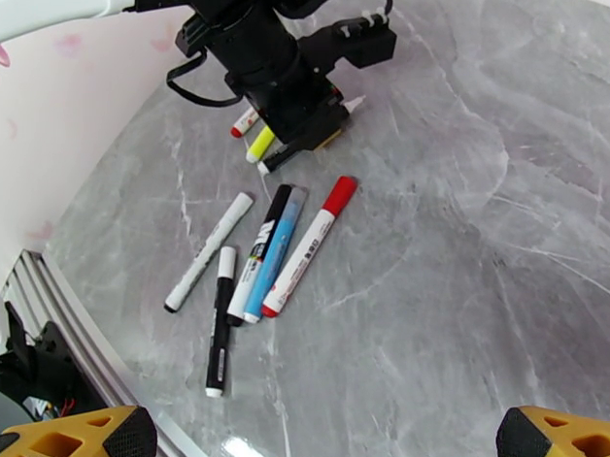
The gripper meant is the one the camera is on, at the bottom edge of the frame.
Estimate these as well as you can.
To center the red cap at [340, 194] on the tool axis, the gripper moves 1.3 cm right and 5.6 cm down.
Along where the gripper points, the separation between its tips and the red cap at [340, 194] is 29.2 cm.
